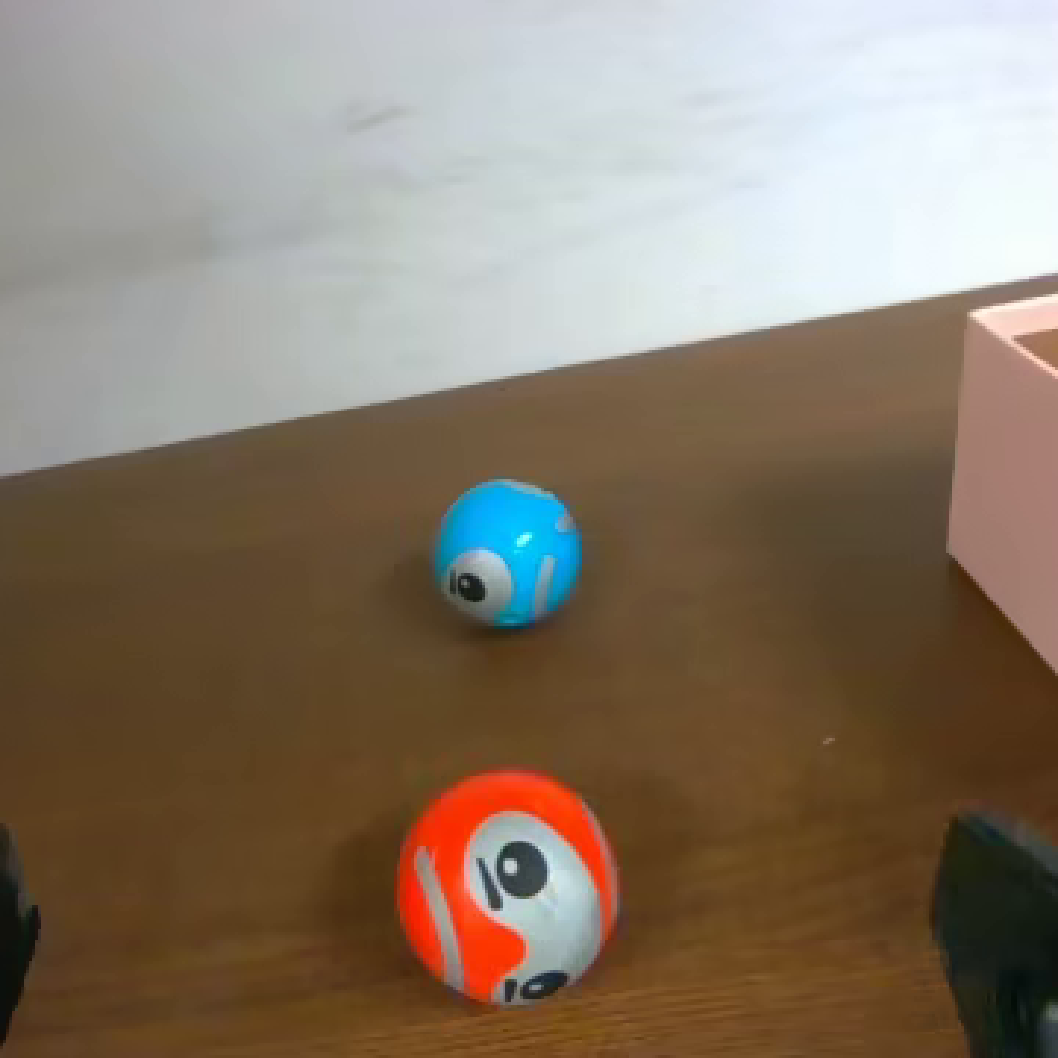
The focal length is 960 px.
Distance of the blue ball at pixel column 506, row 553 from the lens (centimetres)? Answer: The range from the camera to the blue ball at pixel column 506, row 553 is 36.5 centimetres.
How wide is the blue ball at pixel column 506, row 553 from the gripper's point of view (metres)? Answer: The blue ball at pixel column 506, row 553 has a width of 0.057 metres.
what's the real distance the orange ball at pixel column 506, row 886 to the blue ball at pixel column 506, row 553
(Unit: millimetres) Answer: A string stretched from the orange ball at pixel column 506, row 886 to the blue ball at pixel column 506, row 553 would measure 159 millimetres.
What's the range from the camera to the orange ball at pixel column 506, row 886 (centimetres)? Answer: The orange ball at pixel column 506, row 886 sits 22.6 centimetres from the camera.
